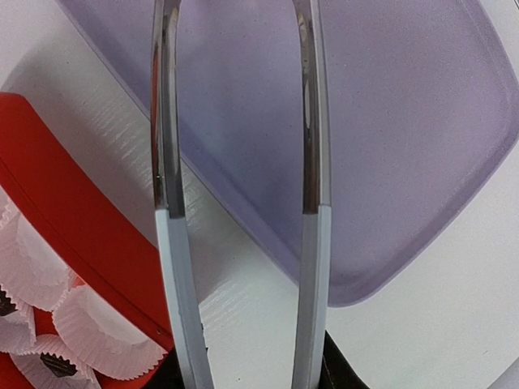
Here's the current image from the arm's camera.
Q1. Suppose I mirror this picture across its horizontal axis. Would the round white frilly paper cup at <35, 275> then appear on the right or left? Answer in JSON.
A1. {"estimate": "left"}

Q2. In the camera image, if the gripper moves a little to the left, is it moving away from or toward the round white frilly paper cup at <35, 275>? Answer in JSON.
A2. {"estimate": "toward"}

